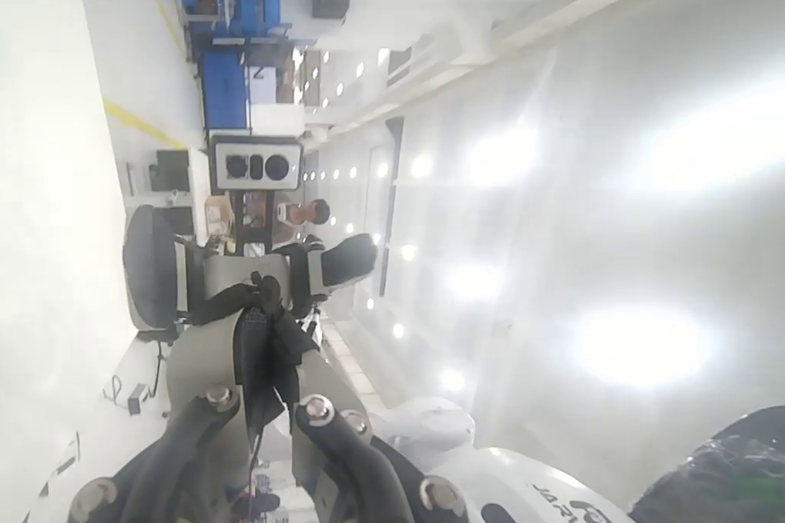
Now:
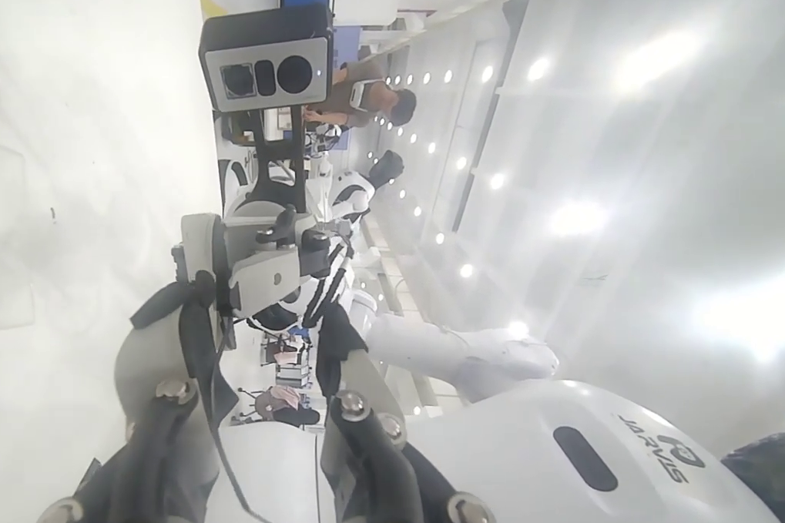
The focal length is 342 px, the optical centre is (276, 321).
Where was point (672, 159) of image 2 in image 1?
[535, 230]
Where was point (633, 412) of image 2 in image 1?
[545, 477]
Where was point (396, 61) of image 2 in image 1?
[309, 162]
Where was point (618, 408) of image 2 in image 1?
[532, 476]
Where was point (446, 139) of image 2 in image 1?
[360, 221]
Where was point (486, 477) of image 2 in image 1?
out of view
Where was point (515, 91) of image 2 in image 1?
[407, 183]
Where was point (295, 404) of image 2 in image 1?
[252, 490]
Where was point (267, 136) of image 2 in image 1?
moved
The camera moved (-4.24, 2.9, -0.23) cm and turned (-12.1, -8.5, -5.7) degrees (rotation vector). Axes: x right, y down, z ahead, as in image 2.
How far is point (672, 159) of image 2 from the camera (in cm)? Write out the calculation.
Match in image 1: (535, 230)
Lens distortion: small
Corrected for the turn = (535, 230) rotated by (12.1, 8.5, 5.7) degrees = (668, 162)
Parallax in x = 668 - 672 = -4 px, too small to triangulate
Estimated depth ~ 294.2 cm
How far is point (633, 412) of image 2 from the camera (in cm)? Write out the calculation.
Match in image 1: (545, 477)
Lens distortion: small
Corrected for the turn = (545, 477) rotated by (12.1, 8.5, 5.7) degrees = (595, 440)
Parallax in x = 595 - 633 = -38 px
Pixels from centre = 595 - 276 = 319 px
Depth = (focal length * move right - pixels from centre * move ahead) / parallax = (342 * (-4.24) - 319 * (-0.23)) / (-38) = (-1450.08 - (-73.37)) / (-38) = -1376.71 / (-38) = 36.2 cm
